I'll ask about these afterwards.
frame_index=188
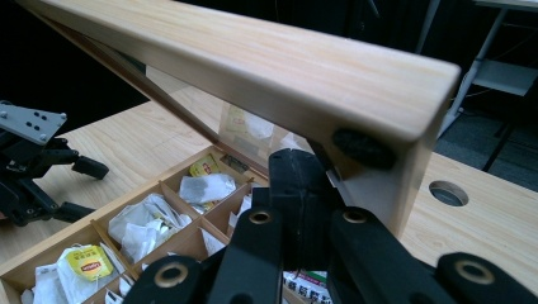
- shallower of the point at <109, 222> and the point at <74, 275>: The point at <74, 275>
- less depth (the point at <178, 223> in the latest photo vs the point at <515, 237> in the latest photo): The point at <178, 223> in the latest photo
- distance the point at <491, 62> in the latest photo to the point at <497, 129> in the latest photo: 448 millimetres
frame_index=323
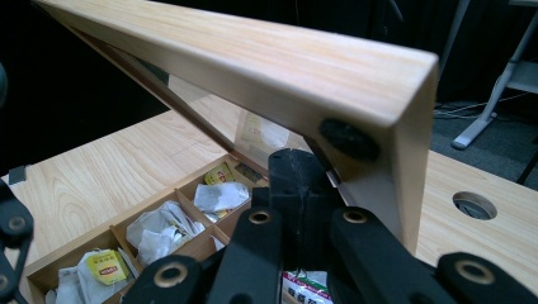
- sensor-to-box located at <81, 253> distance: 245 millimetres
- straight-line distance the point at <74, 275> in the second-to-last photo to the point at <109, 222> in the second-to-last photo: 53 millimetres
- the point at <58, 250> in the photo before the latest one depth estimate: 232 millimetres
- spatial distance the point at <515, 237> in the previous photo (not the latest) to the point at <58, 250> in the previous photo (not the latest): 482 millimetres
